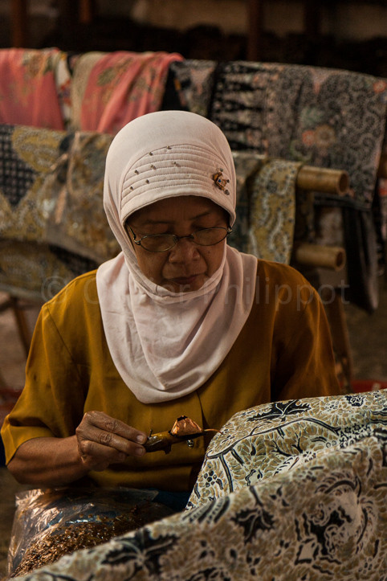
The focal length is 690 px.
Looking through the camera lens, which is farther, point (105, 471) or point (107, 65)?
point (107, 65)

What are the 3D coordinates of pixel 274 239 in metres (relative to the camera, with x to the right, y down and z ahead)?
(0.24, -0.15, 2.02)

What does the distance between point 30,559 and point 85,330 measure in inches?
17.9

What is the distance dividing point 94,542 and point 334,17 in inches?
141

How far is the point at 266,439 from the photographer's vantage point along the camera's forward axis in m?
0.97

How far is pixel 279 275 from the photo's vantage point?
4.64ft

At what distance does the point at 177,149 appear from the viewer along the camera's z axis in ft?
3.88

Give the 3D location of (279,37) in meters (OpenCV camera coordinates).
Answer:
(0.48, -1.39, 3.82)

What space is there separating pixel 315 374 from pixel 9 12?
14.9 ft

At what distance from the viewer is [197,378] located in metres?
1.31

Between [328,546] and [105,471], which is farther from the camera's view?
[105,471]

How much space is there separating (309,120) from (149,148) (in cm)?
137

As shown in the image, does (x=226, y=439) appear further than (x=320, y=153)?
No

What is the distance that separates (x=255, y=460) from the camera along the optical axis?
970mm

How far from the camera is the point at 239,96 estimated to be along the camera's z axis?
2.50m

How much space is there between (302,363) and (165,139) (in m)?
0.51

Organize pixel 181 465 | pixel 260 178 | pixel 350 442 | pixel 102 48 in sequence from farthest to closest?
pixel 102 48 → pixel 260 178 → pixel 181 465 → pixel 350 442

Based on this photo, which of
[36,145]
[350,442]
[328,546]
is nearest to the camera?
[328,546]

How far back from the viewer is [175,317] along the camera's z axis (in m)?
1.33

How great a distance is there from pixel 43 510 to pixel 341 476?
702 mm

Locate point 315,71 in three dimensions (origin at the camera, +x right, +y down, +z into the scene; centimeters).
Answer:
(42, -76, 242)

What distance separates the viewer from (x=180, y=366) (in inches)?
51.2

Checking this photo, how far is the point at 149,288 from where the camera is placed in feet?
4.27
